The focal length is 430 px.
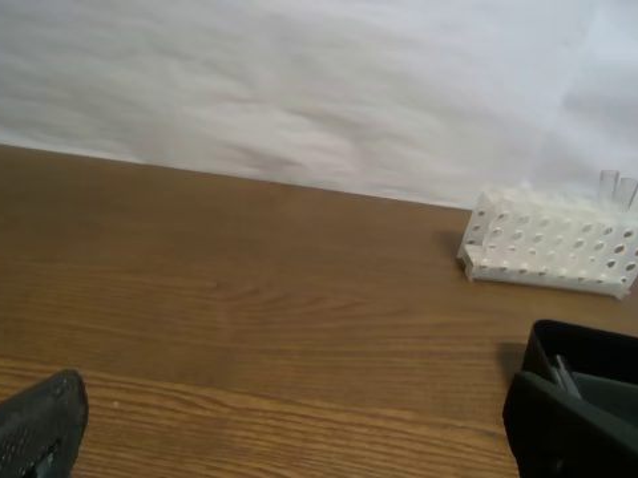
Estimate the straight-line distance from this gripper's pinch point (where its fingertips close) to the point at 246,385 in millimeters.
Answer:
233

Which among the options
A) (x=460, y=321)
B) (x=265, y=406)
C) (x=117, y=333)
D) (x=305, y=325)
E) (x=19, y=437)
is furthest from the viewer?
(x=460, y=321)

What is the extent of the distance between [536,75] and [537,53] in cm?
2.5

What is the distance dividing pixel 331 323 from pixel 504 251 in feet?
0.718

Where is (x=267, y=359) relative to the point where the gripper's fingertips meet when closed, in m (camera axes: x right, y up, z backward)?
(-0.035, -0.059, -0.242)

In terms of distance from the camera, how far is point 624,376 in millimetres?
372

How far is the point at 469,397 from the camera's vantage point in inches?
13.29

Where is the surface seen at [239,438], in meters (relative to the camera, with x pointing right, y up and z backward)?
(-0.051, -0.130, -0.275)

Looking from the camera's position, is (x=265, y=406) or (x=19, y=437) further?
(x=265, y=406)

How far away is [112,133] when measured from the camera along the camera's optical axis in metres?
0.614

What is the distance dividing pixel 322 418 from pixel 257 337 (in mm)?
90

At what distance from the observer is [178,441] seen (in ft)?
0.872

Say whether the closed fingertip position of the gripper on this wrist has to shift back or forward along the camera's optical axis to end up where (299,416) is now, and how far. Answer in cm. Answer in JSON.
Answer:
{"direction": "forward", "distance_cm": 20.1}

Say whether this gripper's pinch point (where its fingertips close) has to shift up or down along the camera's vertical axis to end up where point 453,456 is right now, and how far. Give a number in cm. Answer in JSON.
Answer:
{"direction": "down", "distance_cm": 10.8}

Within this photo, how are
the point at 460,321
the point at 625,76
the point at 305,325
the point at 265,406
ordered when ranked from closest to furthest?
the point at 265,406 → the point at 305,325 → the point at 460,321 → the point at 625,76

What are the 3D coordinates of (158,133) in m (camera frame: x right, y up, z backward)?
(-0.233, 0.153, -0.611)

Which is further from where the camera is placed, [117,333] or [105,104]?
[105,104]

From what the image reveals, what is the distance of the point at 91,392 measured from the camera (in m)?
0.285

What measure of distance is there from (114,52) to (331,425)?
54.0cm

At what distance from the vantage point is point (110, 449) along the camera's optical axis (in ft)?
0.830

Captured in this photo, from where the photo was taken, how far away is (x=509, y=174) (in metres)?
0.626

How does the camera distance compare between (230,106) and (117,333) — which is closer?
(117,333)

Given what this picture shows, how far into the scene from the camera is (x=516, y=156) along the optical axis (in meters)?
0.612

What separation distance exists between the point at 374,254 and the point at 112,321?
287 millimetres

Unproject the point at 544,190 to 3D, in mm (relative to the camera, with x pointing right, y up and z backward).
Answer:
(322, 70, -637)

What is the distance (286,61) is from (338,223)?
0.222m

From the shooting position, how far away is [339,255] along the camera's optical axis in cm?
49.2
